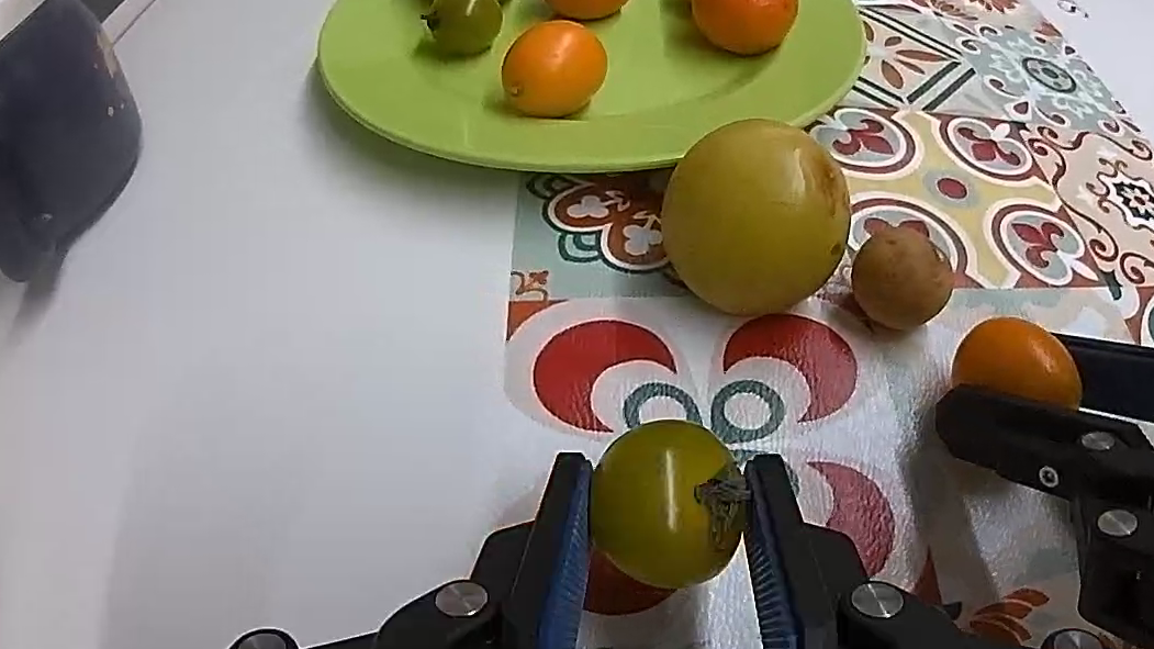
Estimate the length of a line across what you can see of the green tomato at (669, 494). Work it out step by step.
Physical size: about 2.9 cm
Edges: (658, 586), (679, 421)
Size in the image = sqrt((679 - 658)^2 + (586 - 421)^2) = 166 px
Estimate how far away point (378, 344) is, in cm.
17.1
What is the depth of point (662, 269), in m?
0.193
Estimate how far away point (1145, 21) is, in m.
0.381
